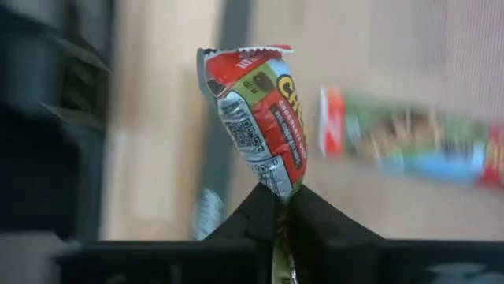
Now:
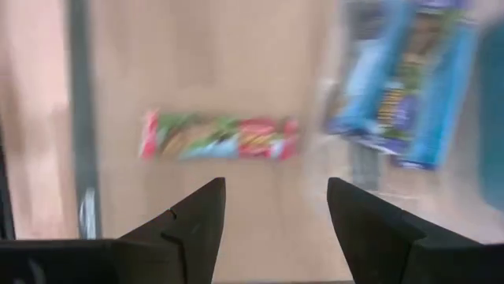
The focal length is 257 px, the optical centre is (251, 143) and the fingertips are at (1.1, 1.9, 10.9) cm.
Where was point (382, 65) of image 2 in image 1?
out of view
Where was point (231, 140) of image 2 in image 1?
[479, 156]
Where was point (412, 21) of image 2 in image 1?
out of view
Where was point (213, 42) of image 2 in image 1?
out of view
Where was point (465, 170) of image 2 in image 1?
out of view
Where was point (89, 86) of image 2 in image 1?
[246, 39]
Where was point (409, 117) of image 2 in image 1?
out of view
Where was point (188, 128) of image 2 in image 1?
[399, 123]
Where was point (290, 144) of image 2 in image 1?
out of view
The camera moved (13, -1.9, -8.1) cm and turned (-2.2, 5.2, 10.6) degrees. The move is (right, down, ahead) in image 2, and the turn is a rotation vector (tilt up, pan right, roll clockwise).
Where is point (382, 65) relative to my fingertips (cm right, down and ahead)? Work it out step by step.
Same point in image 1: out of view, so can't triangulate
Depth by eye ≈ 21.3 cm
Right of the camera = (x − centre x) × depth / focal length = (382 − 251) × 21.3 / 257 = 10.9 cm
Down from the camera = (y − centre y) × depth / focal length = (65 − 143) × 21.3 / 257 = -6.5 cm
From the fingertips = (right, down, depth) − fingertips = (10.9, -6.5, 21.3) − (1.1, 1.9, 10.9) = (9.8, -8.4, 10.4) cm
Between the fingers? no
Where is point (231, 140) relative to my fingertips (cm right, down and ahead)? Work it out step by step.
Same point in image 1: (479, 156)
Lens distortion: small
Corrected for the turn = (479, 156) rotated by (2.2, -5.2, -10.6) degrees = (439, 108)
Parallax in x = 439 − 231 = 208 px
Pixels from centre = 439 − 251 = 188 px
Depth = (focal length × move right − pixels from centre × move ahead) / parallax = (257 × 13 − 188 × (-8.1)) / 208 = (3341 − (-1522.8)) / 208 = 4863.8 / 208 = 23.4 cm
Right of the camera = (x − centre x) × depth / focal length = (231 − 251) × 23.4 / 257 = -1.8 cm
Down from the camera = (y − centre y) × depth / focal length = (140 − 143) × 23.4 / 257 = -0.3 cm
From the fingertips = (right, down, depth) − fingertips = (-1.8, -0.3, 23.4) − (1.1, 1.9, 10.9) = (-2.9, -2.2, 12.5) cm
Between the fingers? no
